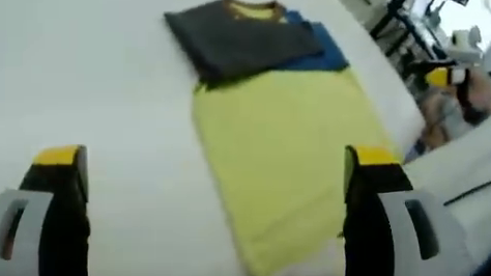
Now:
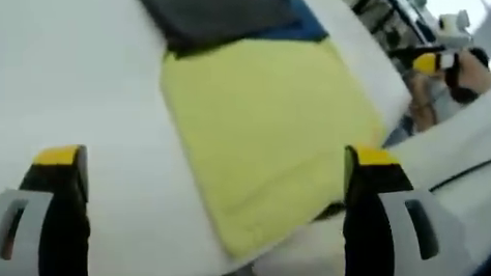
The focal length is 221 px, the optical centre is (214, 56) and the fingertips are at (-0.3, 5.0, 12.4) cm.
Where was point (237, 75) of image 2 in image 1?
[265, 107]
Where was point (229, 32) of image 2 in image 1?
[256, 63]
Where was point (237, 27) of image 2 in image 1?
[264, 58]
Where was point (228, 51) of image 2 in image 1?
[256, 83]
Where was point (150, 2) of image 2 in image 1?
[180, 31]
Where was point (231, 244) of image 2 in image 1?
[254, 267]
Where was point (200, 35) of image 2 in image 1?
[228, 66]
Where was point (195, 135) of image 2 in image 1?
[225, 167]
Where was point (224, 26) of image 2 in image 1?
[251, 57]
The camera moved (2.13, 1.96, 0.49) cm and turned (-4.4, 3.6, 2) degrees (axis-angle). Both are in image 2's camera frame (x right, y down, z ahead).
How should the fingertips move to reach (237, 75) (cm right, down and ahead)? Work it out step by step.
In image 1: (265, 107)
Lens distortion: too large to triangulate
Estimated depth ~ 28.9 cm
Right of the camera = (x - centre x) * depth / focal length = (237 - 214) * 28.9 / 221 = 3.0 cm
Down from the camera = (y - centre y) * depth / focal length = (75 - 56) * 28.9 / 221 = 2.5 cm
Offset = (right, down, depth) - fingertips = (3.0, 2.5, 28.9) - (-0.3, 5.0, 12.4) = (3.3, -2.5, 16.5) cm
Between the fingers? no
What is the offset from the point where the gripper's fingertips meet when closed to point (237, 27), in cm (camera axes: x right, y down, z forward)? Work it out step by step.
In image 1: (264, 58)
Lens distortion: small
Corrected for the turn = (264, 58) rotated by (4.4, -3.6, -2) degrees = (249, 40)
Shift in y = 40 - 27 = 13 px
Pixels from centre = 40 - 56 = -16 px
Depth = (focal length * move down - pixels from centre * move ahead) / shift = (221 * 1.96 - (-16) * 0.49) / 13 = (433.16 - (-7.84)) / 13 = 441 / 13 = 33.9 cm
Right of the camera = (x - centre x) * depth / focal length = (237 - 214) * 33.9 / 221 = 3.5 cm
Down from the camera = (y - centre y) * depth / focal length = (27 - 56) * 33.9 / 221 = -4.4 cm
Offset = (right, down, depth) - fingertips = (3.5, -4.4, 33.9) - (-0.3, 5.0, 12.4) = (3.8, -9.4, 21.5) cm
Between the fingers? no
